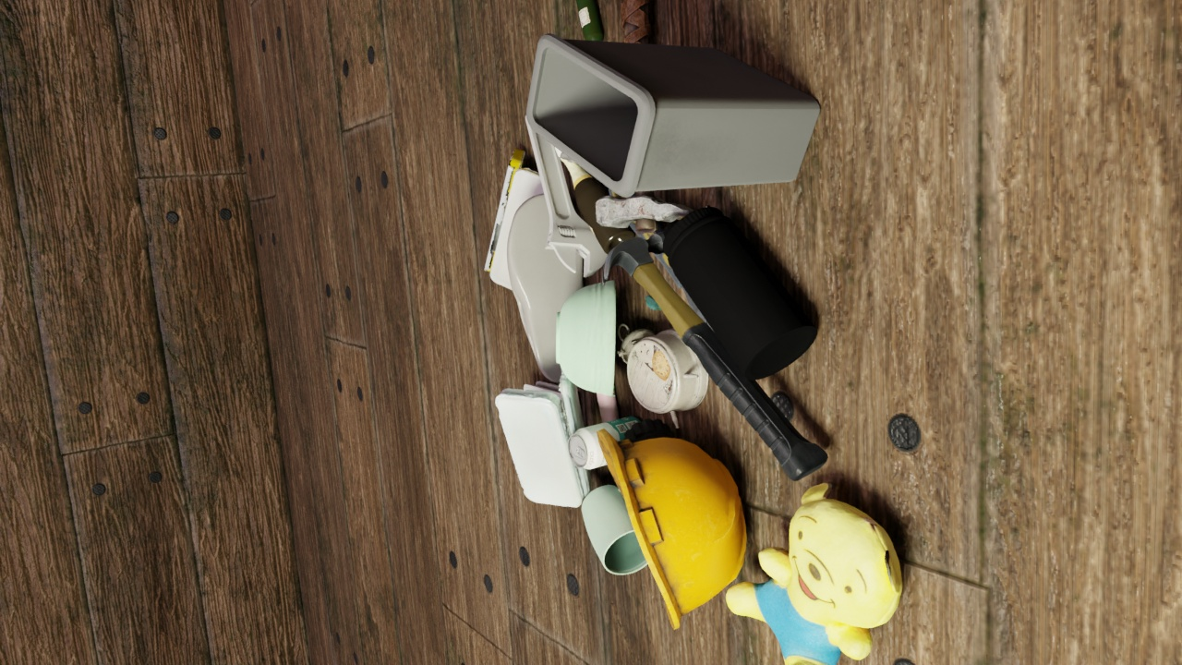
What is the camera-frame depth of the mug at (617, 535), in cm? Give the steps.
Opposite edges: (594, 488), (626, 575)
Real span across the view: about 12.6 cm
Apparent span = sqrt((626 - 594)^2 + (575 - 488)^2) = 93 px
Focal length: about 850 px
Distance = focal length * real span / apparent span = 850 * 12.6 / 93 = 115.2 cm
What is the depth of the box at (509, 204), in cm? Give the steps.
Opposite edges: (525, 151), (494, 283)
Real span across the view: about 20.9 cm
Apparent span = sqrt((525 - 494)^2 + (283 - 151)^2) = 136 px
Distance = focal length * real span / apparent span = 850 * 20.9 / 136 = 130.6 cm
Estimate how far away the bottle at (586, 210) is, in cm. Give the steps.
Opposite edges: (560, 154), (616, 246)
Real span across the view: about 14.2 cm
Apparent span = sqrt((616 - 560)^2 + (246 - 154)^2) = 108 px
Distance = focal length * real span / apparent span = 850 * 14.2 / 108 = 111.8 cm
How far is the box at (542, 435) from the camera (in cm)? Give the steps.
Opposite edges: (540, 382), (565, 507)
Real span across the view: about 18.0 cm
Apparent span = sqrt((565 - 540)^2 + (507 - 382)^2) = 127 px
Distance = focal length * real span / apparent span = 850 * 18.0 / 127 = 120.5 cm
